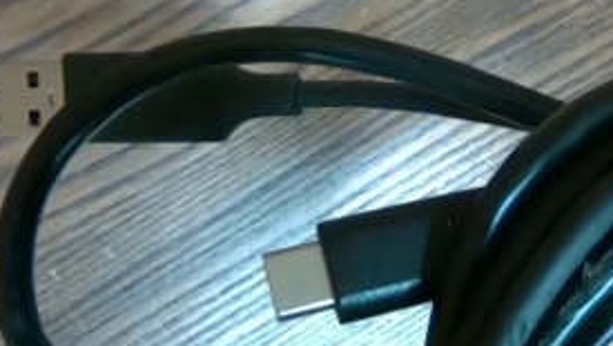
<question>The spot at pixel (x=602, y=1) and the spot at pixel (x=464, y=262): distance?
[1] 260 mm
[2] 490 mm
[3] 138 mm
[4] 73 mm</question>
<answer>[3]</answer>
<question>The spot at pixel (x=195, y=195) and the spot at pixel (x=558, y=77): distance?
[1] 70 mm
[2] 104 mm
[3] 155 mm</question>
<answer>[2]</answer>
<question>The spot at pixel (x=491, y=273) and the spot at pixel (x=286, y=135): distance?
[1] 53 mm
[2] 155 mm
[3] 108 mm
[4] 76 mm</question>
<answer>[3]</answer>
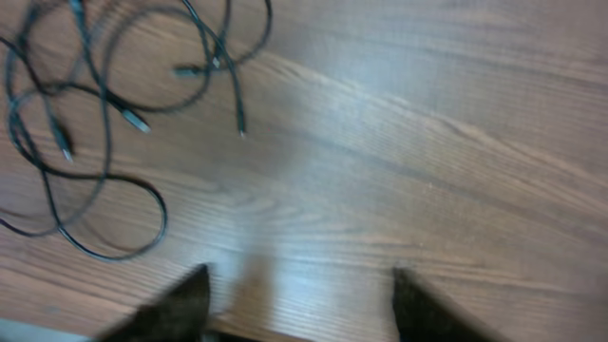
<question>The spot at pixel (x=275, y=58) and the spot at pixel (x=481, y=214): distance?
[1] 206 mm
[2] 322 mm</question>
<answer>[2]</answer>
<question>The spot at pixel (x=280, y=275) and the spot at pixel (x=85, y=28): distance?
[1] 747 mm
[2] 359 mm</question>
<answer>[2]</answer>
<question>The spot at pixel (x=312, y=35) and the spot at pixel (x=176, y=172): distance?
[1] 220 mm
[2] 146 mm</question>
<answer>[1]</answer>
